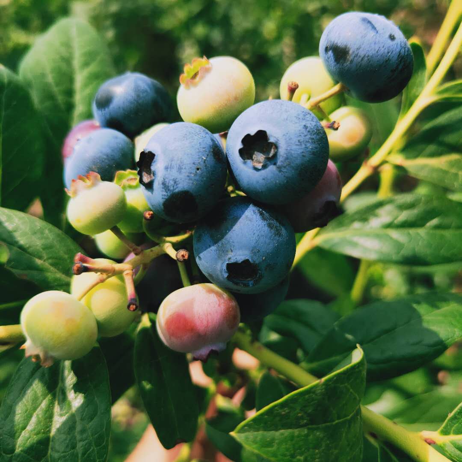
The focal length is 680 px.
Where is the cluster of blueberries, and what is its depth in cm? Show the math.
Pixel: (215, 184)
Opposite edges: (27, 347), (395, 26)
Size in pixels = sqrt((395 - 27)**2 + (347 - 26)**2) = 488 px
Actual size ~ 7.6 cm
Distance from the camera = focal length * actual size / size in pixels = 680 * 7.6 / 488 = 10.6 cm
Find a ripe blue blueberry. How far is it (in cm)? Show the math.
Pixel: (277, 151)
Opposite edges: (274, 99), (280, 202)
Size in pixels = sqrt((280 - 274)**2 + (202 - 99)**2) = 103 px
Actual size ~ 1.5 cm
Distance from the camera = focal length * actual size / size in pixels = 680 * 1.5 / 103 = 9.9 cm
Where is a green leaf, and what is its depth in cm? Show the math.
Pixel: (63, 92)
Opposite edges: (47, 219), (73, 18)
Size in pixels = sqrt((73 - 47)**2 + (219 - 18)**2) = 203 px
Actual size ~ 4.5 cm
Distance from the camera = focal length * actual size / size in pixels = 680 * 4.5 / 203 = 15.1 cm
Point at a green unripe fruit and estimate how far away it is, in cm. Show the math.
Pixel: (105, 301)
Opposite edges: (86, 273), (124, 330)
Size in pixels = sqrt((124 - 86)**2 + (330 - 273)**2) = 69 px
Actual size ~ 1.1 cm
Distance from the camera = focal length * actual size / size in pixels = 680 * 1.1 / 69 = 10.8 cm
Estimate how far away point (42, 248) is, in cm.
11.4
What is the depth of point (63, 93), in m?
0.152
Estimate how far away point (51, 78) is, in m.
0.151
